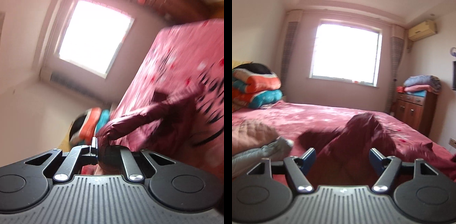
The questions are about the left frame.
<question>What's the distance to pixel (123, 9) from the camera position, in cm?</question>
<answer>The depth is 183.9cm.</answer>
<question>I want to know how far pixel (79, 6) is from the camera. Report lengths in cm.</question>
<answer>That's 189.2cm.</answer>
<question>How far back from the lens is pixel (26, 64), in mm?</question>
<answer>I'd say 1999mm.</answer>
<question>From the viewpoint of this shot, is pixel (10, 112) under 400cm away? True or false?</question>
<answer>True.</answer>
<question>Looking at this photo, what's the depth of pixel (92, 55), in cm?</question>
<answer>That's 250.7cm.</answer>
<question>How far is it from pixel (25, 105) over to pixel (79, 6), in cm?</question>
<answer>Just about 237.7cm.</answer>
